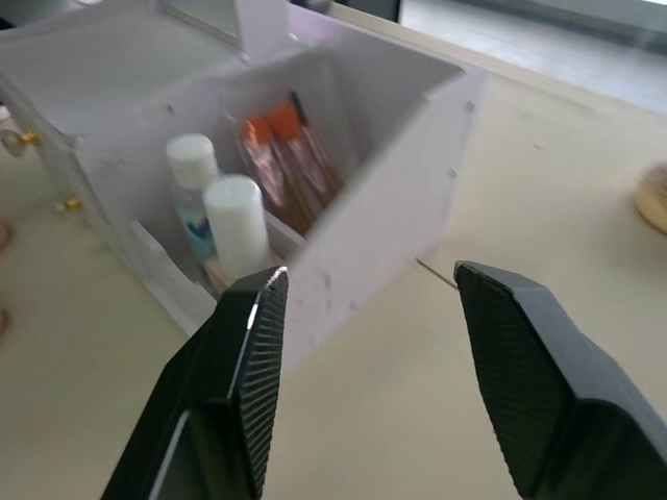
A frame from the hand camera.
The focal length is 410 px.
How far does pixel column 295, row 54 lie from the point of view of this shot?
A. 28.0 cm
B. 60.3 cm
A. 28.0 cm
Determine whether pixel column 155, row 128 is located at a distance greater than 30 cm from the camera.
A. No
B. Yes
A. No
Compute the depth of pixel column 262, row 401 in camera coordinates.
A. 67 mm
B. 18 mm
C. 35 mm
A. 67 mm
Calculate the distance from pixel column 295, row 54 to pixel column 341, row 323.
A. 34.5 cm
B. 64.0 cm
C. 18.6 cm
C. 18.6 cm
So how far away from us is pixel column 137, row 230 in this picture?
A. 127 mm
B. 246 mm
B. 246 mm
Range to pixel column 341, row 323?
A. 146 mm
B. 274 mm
B. 274 mm
